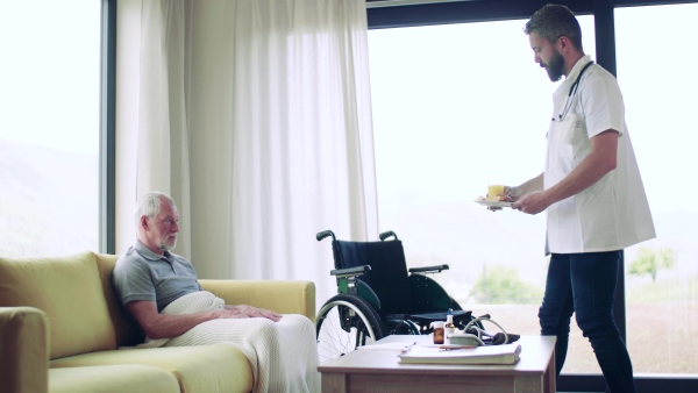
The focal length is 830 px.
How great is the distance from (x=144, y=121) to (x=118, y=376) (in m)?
2.33

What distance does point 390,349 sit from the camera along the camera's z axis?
2.43 metres

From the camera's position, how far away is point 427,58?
456cm

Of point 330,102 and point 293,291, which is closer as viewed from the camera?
point 293,291

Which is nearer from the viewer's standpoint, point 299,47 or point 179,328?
point 179,328

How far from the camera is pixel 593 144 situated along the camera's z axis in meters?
2.77

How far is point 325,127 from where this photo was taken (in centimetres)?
448

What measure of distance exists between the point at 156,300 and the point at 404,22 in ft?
7.41

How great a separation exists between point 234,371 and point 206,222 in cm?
209

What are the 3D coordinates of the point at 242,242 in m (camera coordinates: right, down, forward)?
(-0.58, 0.25, 4.54)

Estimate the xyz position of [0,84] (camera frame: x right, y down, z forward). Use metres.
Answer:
(-1.47, -0.47, 3.51)

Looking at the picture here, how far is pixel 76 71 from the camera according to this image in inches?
160

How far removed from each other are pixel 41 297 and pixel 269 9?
8.29 ft

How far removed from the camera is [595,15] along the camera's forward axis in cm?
427

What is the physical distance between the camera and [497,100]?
14.5ft

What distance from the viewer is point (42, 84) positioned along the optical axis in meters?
3.77

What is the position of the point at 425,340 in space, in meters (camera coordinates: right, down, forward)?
(0.24, 0.46, 2.63)

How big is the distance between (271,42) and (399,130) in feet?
2.82

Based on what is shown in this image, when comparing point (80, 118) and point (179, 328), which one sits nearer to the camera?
point (179, 328)

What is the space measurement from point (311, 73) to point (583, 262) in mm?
2197

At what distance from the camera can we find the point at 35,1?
3742 millimetres
